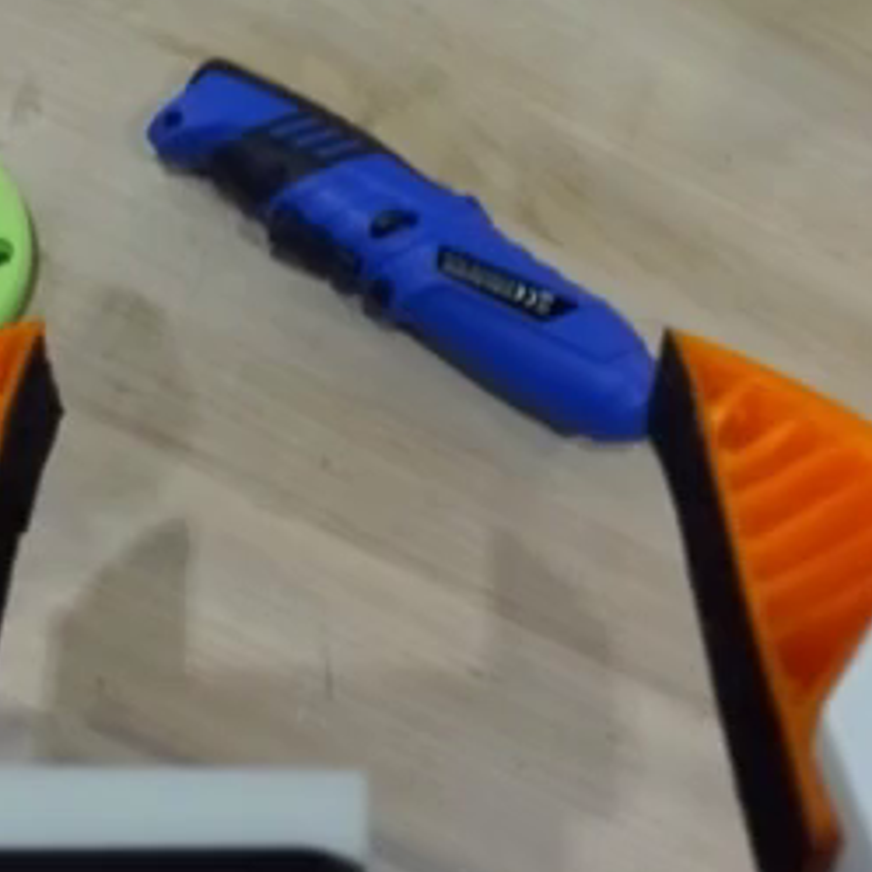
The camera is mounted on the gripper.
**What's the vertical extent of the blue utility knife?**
42 mm

